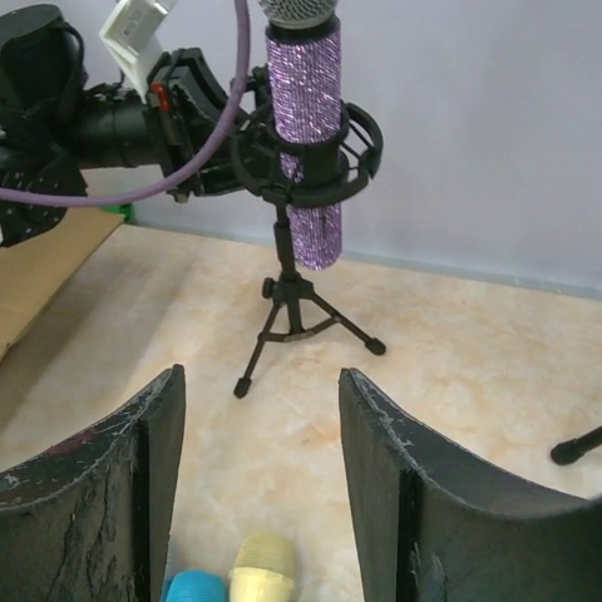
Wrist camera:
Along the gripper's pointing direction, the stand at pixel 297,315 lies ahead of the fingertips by 27.7 centimeters.
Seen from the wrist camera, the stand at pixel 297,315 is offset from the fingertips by 2.7 centimeters right.
